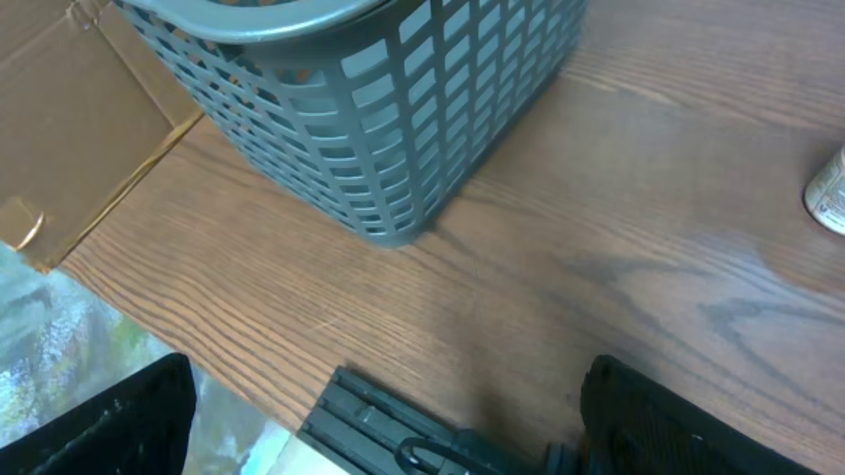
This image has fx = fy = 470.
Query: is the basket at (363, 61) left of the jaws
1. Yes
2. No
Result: 1.
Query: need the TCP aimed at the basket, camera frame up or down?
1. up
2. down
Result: 1.
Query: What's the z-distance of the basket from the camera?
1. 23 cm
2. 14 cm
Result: 1.
